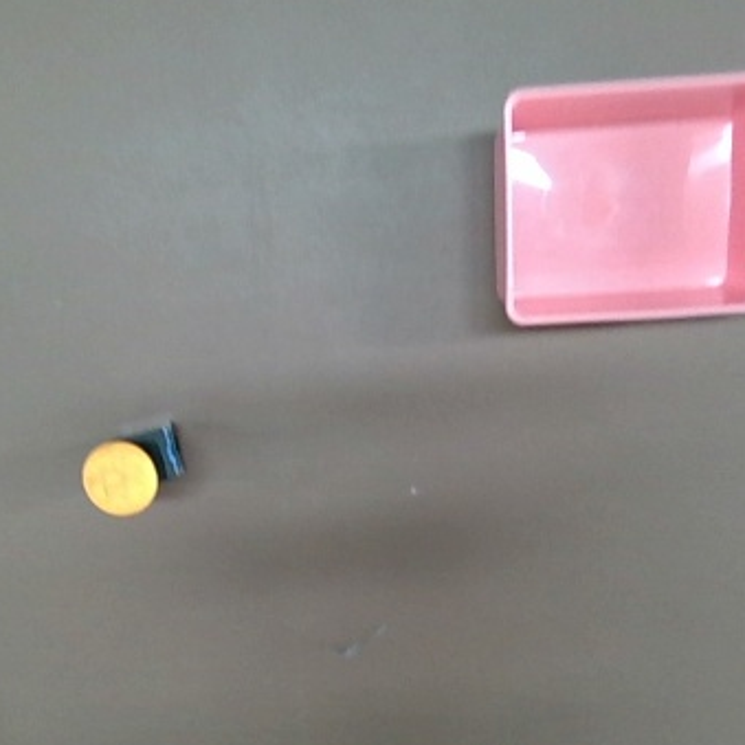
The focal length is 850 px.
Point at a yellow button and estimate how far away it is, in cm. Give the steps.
Location: (119, 471)
Opposite edges: (84, 479), (157, 479)
Apparent size = 157 - 84 = 73 px
True size: about 3.7 cm
Distance = focal length * true size / apparent size = 850 * 3.7 / 73 = 43.1 cm
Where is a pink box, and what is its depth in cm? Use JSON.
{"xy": [651, 196], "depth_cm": 46.9}
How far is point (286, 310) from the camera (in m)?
0.49
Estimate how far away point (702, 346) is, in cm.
48.7
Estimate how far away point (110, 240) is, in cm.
49.0
